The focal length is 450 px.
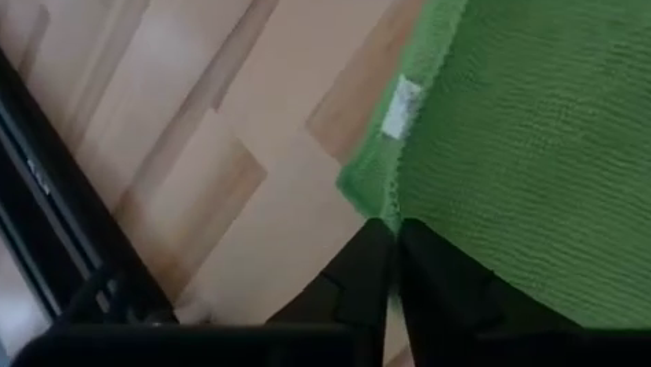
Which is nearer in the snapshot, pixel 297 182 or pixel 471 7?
pixel 471 7

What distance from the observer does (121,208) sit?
24.7 centimetres

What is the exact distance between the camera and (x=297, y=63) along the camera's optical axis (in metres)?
0.18

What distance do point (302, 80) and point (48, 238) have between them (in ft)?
0.59

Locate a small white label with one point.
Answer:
[400, 107]

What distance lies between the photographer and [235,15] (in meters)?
0.20

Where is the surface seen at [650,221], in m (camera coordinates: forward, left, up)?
(0.107, -0.083, -0.010)

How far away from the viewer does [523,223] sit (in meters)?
0.12

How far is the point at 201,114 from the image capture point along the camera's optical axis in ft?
0.69

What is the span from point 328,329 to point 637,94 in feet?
0.36

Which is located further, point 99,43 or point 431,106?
point 99,43

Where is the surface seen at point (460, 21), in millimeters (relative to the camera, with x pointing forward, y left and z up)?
(124, -39, 47)

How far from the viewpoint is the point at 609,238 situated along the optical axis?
11.2cm

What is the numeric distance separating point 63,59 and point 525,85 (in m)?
0.26

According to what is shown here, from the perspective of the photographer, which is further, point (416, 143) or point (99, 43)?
point (99, 43)

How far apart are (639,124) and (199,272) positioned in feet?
0.63

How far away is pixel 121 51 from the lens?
0.784ft

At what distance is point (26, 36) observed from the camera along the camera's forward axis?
281 millimetres
